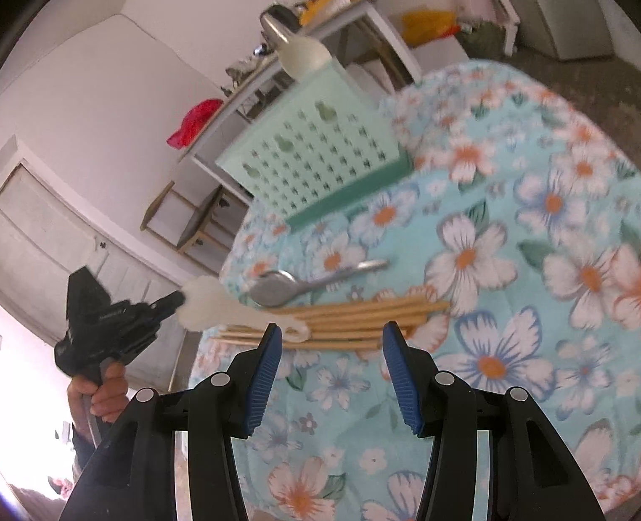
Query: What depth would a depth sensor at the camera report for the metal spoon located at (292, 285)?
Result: Roughly 27.3 cm.
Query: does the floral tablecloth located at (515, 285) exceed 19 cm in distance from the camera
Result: No
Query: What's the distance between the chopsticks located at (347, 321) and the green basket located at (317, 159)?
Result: Roughly 16.9 cm.
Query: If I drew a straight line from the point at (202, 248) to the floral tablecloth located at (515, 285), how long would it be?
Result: It comes to 180.6 cm.
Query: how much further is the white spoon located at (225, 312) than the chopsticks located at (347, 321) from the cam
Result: Roughly 4.9 cm farther from the camera.
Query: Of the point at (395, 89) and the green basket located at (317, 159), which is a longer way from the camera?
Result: The point at (395, 89) is farther.
